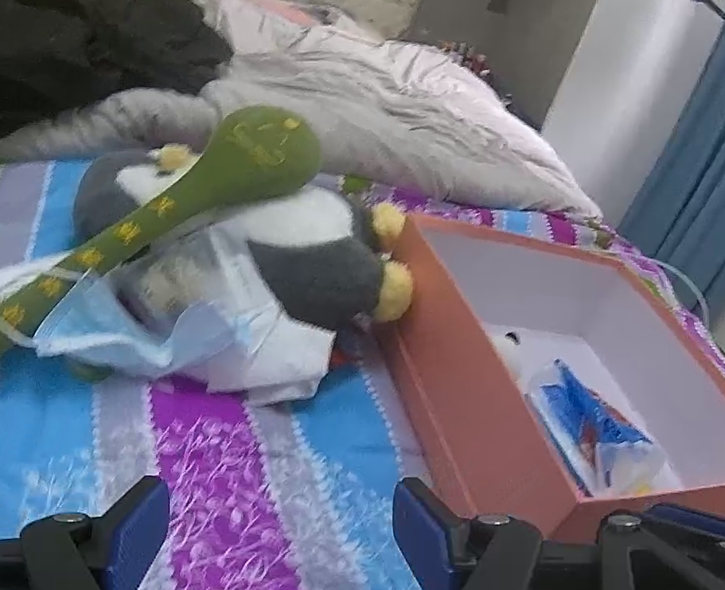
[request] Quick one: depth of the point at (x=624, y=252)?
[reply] 1.069m
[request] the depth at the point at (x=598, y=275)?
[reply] 0.686m
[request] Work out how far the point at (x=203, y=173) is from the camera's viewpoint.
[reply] 0.492m
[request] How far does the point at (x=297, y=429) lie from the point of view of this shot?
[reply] 0.457m
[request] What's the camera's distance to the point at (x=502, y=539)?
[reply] 0.096m
